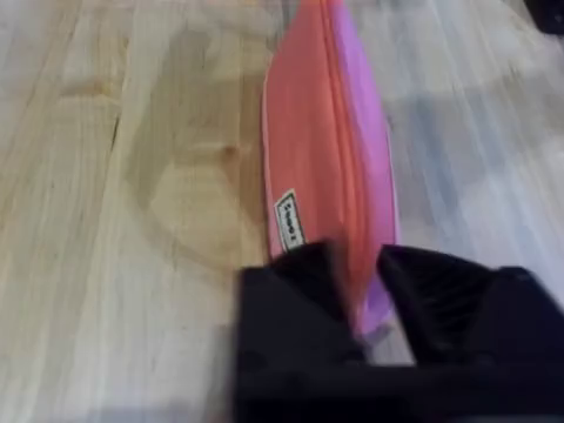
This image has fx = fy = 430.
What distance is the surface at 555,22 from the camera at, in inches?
It's about 16.6 inches away.
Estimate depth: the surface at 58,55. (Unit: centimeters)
I'd estimate 33.2 centimeters.
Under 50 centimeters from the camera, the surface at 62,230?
yes
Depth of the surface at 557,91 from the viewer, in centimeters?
Looks like 38.9 centimeters.
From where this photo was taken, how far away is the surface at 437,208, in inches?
The camera is 12.4 inches from the surface at 437,208.
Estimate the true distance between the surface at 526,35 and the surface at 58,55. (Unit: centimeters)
~42.0 centimeters
